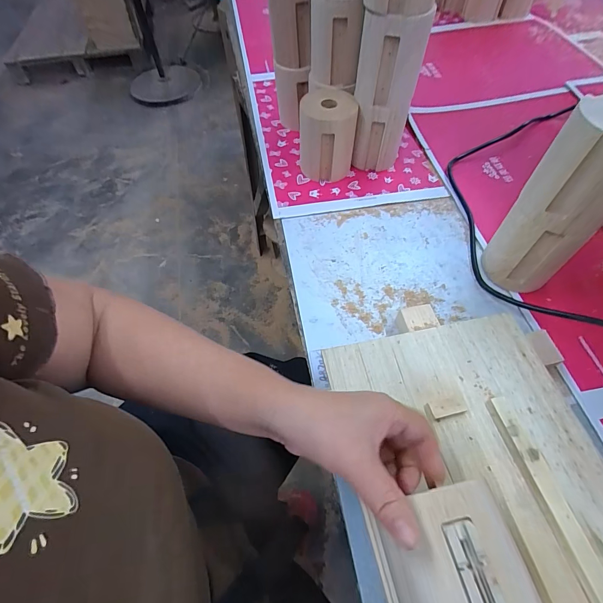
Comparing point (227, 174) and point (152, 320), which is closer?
point (152, 320)

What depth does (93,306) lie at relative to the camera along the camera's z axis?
266 millimetres

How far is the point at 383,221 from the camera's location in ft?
1.624

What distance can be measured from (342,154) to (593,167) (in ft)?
0.987

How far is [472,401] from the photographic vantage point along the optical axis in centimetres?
32.6

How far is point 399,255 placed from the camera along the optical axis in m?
0.462

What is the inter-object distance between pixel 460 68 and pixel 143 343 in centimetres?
87.7

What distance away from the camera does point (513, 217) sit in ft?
1.243

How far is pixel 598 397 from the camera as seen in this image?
356mm

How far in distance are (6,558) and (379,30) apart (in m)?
0.543

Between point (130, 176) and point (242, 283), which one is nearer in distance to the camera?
point (242, 283)

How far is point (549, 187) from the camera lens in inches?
12.89

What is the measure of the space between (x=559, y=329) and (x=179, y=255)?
51.25 inches

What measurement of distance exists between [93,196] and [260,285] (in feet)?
3.155

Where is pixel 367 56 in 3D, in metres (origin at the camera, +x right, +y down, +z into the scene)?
(0.087, -0.326, 0.460)

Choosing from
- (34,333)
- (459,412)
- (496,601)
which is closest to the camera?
(496,601)

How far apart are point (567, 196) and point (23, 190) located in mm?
2043

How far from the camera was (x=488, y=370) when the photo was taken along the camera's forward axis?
13.42 inches

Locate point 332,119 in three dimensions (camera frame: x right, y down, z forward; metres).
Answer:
(0.042, -0.244, 0.463)

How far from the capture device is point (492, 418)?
1.042 feet

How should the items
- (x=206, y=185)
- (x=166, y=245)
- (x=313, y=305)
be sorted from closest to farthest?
(x=313, y=305)
(x=166, y=245)
(x=206, y=185)

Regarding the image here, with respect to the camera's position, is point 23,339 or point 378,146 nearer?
point 23,339

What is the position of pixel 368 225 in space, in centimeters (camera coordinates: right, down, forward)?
(9.6, -10.8, 49.2)
